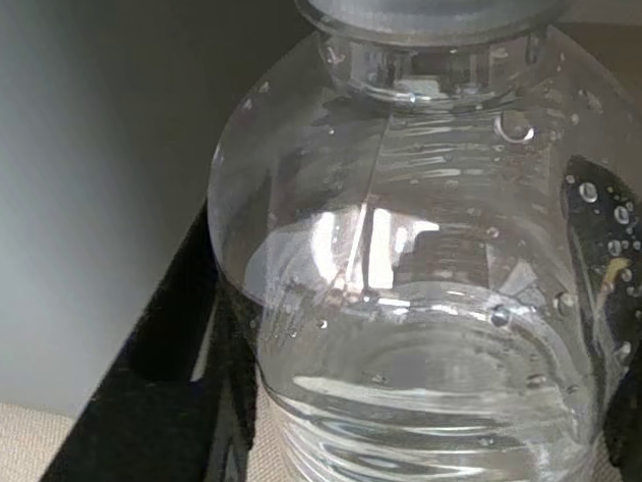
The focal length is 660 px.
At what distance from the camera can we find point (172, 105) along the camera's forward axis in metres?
0.15

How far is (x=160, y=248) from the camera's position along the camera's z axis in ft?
0.54

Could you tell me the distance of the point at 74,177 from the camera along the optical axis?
0.467 ft

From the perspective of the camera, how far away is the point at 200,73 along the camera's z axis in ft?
0.51

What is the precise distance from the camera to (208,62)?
156mm

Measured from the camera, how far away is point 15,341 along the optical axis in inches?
7.79

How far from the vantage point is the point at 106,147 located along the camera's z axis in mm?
141
